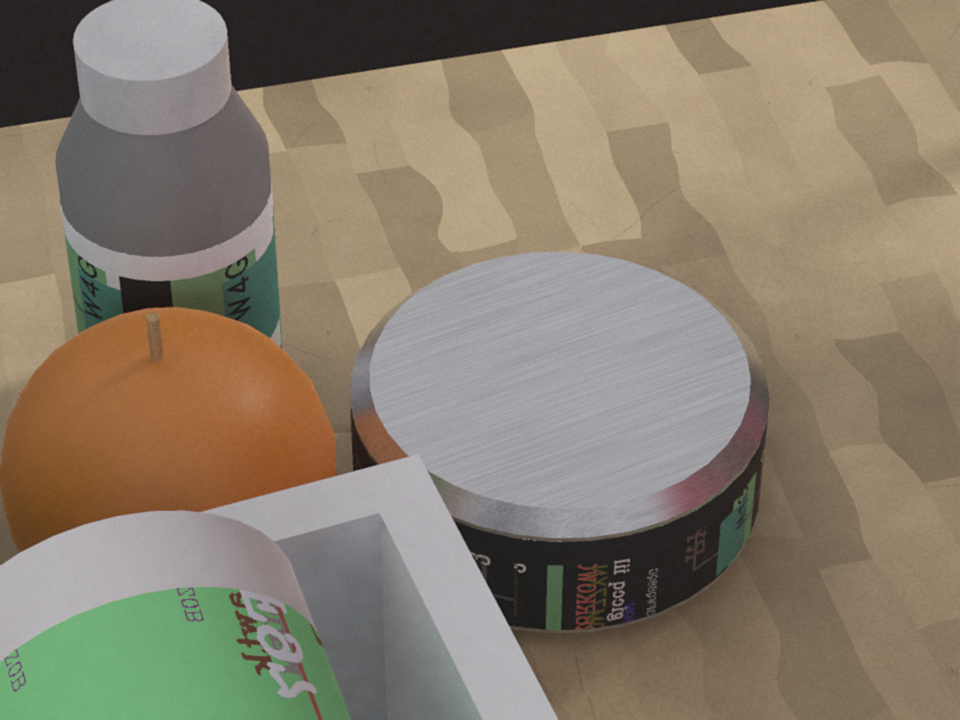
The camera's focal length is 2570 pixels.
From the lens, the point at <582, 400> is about 20.2in away.
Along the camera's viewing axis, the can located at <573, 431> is 20.0in out.
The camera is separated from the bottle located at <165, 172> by 19.9in.
